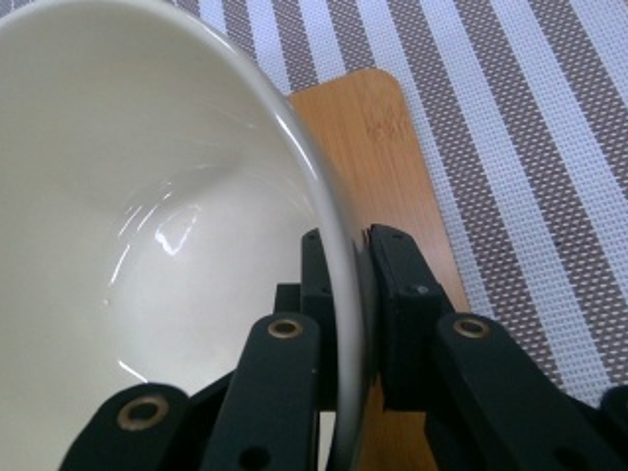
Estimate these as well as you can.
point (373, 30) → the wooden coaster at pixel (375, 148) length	54 mm
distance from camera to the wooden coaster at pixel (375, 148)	148 mm
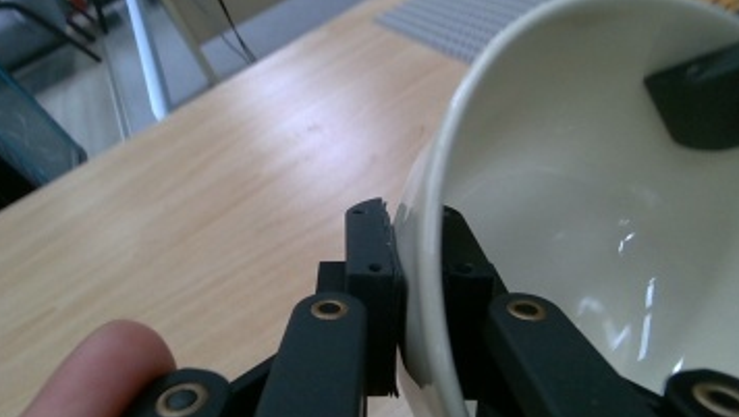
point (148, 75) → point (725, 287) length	1914 mm
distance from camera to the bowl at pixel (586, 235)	132 mm
